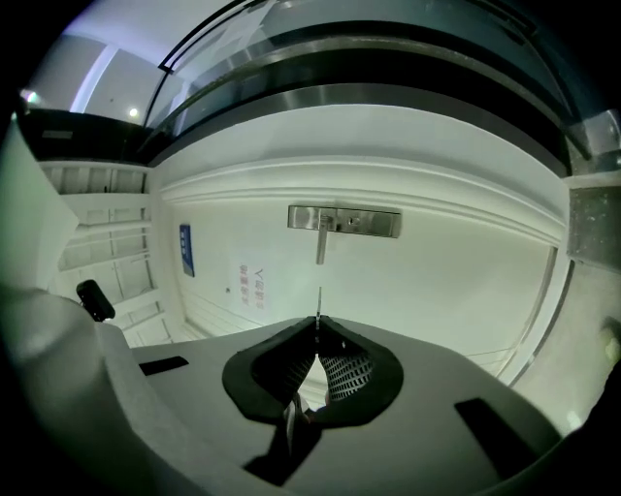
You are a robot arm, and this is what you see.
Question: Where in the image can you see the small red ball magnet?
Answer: No small red ball magnet in view, so I can't say.

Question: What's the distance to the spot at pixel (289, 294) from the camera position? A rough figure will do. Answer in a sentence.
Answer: I'd say 49 cm.

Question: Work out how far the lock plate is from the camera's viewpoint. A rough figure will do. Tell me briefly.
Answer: 40 cm or so.

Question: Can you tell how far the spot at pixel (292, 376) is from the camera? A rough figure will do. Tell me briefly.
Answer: About 7 cm from the camera.

